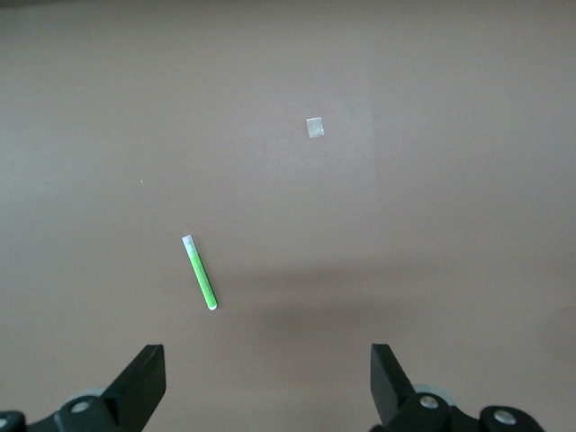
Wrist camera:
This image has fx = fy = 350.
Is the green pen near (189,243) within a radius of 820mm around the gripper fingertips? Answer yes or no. yes
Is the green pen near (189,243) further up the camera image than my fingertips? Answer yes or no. yes
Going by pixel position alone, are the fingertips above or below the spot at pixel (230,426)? above
